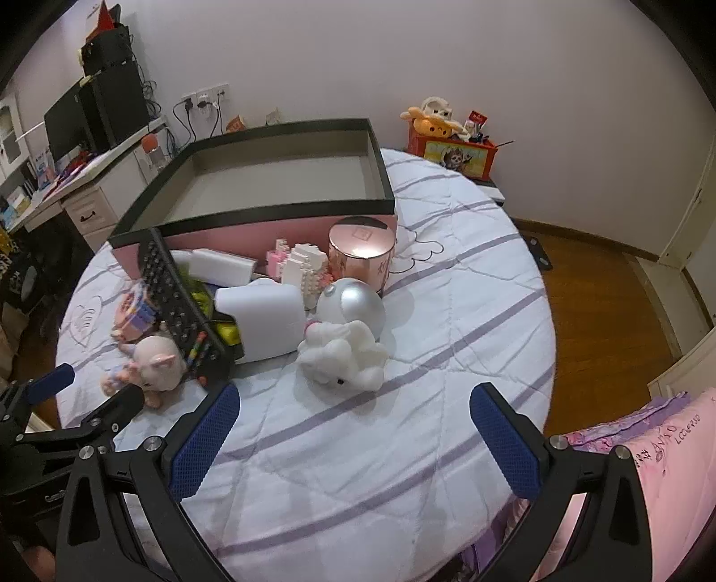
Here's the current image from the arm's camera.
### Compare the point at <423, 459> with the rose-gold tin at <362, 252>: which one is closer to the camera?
The point at <423, 459> sits closer.

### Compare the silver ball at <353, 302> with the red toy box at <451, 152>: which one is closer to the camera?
The silver ball sits closer.

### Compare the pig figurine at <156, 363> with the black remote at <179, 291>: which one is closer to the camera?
The pig figurine sits closer.

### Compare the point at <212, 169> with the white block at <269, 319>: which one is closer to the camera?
The white block at <269, 319> sits closer.

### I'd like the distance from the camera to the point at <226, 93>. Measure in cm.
About 82.9 cm.

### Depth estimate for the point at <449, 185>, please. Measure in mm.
The point at <449, 185> sits about 310 mm away.

